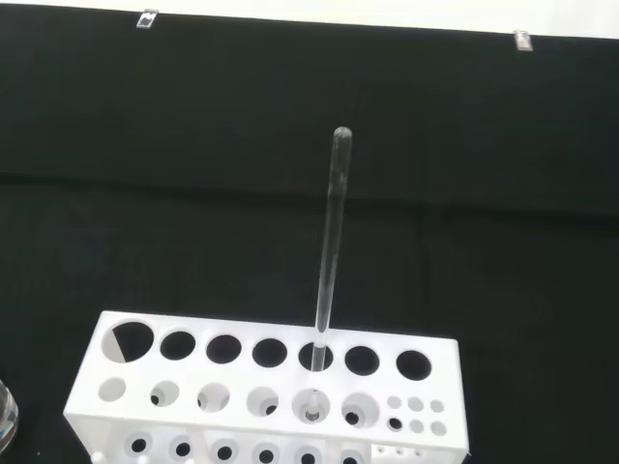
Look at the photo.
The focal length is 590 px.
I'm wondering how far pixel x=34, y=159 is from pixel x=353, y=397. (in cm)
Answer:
Approx. 43.1 cm.
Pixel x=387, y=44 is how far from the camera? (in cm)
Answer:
Approx. 77.5 cm.
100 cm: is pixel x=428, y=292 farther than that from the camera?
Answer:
No.
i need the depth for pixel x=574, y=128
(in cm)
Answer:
Approx. 66.9 cm.
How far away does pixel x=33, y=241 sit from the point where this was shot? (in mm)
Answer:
Approx. 533 mm.
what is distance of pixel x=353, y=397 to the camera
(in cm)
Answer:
Approx. 35.5 cm.
